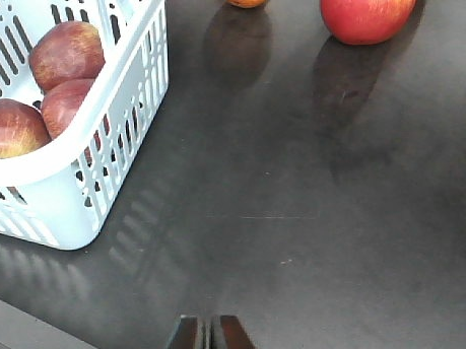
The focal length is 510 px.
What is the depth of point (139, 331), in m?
0.36
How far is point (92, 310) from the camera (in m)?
0.38
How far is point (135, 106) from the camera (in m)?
0.41
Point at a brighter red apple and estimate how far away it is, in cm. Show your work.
Pixel: (355, 20)
Edge pixels: (325, 22), (405, 22)
Span in the image = 405 − 325 = 80 px
Physical span ≈ 7.3 cm
Distance = focal length × physical span / span in the image = 510 × 7.3 / 80 = 46.5 cm
